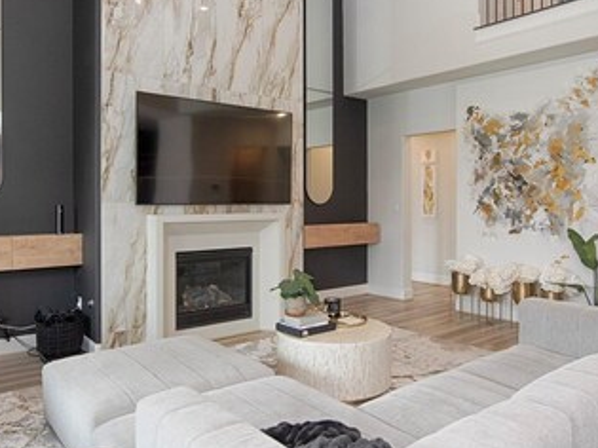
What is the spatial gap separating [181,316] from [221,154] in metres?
1.53

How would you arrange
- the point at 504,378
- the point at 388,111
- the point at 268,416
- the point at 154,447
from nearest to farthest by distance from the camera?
the point at 154,447, the point at 268,416, the point at 504,378, the point at 388,111

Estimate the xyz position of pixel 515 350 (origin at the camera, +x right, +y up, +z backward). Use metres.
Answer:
(1.17, -0.68, -2.88)

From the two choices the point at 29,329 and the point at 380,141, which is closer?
the point at 29,329

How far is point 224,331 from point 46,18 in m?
3.23

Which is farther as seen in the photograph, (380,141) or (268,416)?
(380,141)

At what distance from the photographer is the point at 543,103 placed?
17.4 ft

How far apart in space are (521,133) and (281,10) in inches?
110

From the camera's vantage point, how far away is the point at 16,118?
4.20 meters

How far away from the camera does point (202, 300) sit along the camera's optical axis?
4924 millimetres

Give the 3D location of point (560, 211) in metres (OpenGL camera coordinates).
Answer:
(2.58, 0.13, -5.22)

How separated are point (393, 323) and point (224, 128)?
8.59 ft

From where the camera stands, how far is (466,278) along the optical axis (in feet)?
18.7

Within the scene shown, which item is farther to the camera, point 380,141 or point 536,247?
point 380,141

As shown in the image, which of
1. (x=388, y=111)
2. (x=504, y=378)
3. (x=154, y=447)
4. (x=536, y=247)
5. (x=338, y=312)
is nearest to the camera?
(x=154, y=447)

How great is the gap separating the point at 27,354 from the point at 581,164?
5265 mm

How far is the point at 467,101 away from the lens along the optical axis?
593cm

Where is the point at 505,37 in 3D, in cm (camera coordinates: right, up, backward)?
(202, 184, -511)

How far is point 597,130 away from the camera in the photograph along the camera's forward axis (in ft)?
16.3

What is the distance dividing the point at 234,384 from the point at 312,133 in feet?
14.8

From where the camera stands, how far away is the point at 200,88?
4.67 meters

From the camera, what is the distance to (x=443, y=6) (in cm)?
565

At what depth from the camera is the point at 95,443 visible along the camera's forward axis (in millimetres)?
1966
